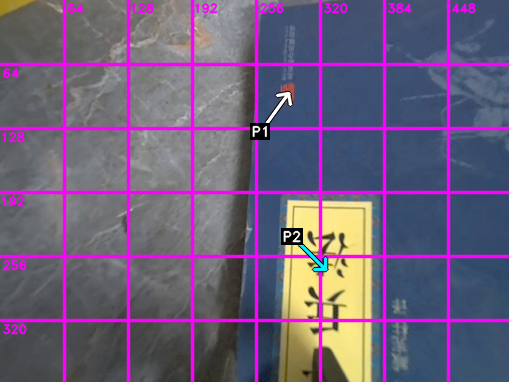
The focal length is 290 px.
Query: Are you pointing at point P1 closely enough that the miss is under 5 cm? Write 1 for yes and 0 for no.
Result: 0
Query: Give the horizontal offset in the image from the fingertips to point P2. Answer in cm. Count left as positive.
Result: -2.0
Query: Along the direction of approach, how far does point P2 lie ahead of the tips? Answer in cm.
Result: 1.6
